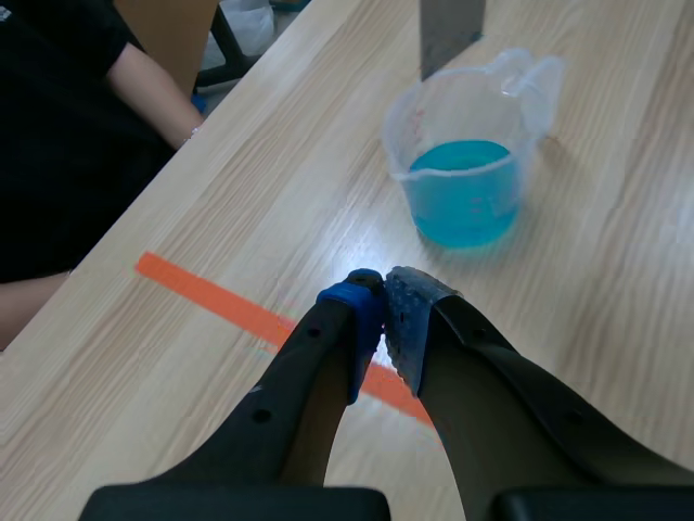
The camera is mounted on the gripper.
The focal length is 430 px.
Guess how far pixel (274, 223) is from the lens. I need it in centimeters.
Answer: 35.8
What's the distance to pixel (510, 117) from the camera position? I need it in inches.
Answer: 10.8
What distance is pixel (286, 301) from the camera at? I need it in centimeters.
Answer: 31.5
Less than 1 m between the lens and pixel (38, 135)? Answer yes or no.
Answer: yes
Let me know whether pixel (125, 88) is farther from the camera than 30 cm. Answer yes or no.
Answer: yes
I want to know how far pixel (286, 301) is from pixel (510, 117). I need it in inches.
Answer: 7.8
